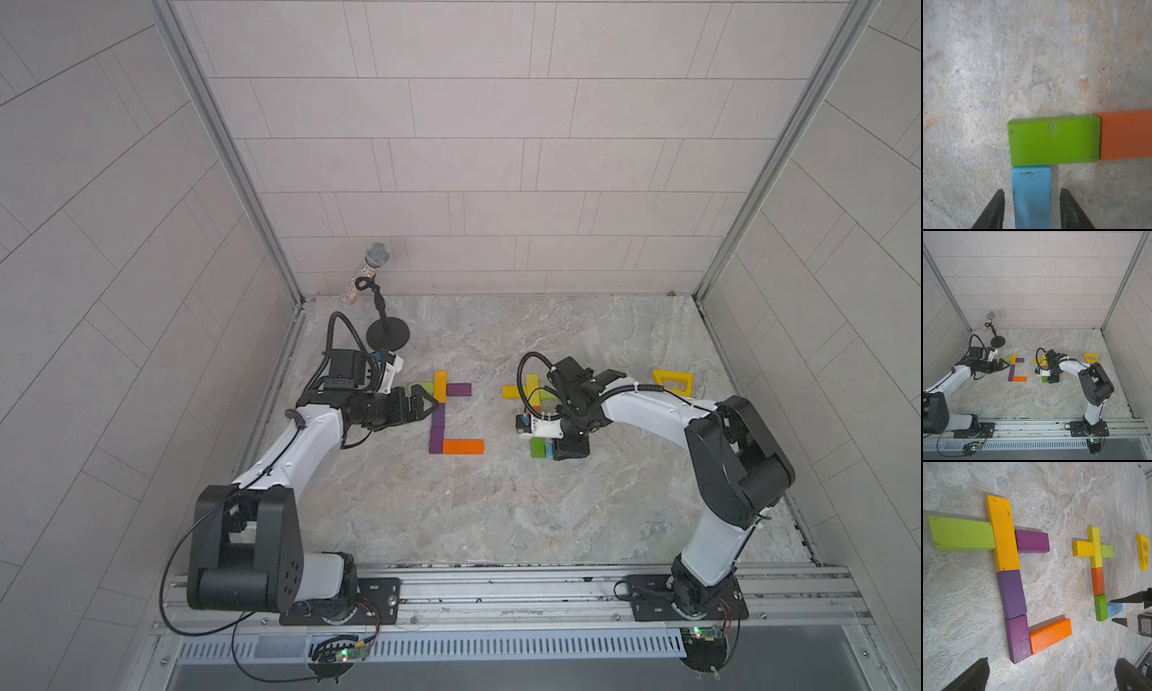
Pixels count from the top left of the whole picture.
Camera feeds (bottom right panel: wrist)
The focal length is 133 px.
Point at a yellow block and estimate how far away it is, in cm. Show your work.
Position in the image: (1004, 534)
Opposite edges: (993, 534), (1014, 530)
Size in the image = √((1014 − 993)² + (534 − 530)²) = 21 px
Physical size ≈ 2.7 cm
Depth = focal length × physical size ÷ size in the image = 133 × 2.7 ÷ 21 = 17.1 cm
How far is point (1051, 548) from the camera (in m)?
0.242
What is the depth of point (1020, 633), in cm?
18.6
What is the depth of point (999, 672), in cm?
17.9
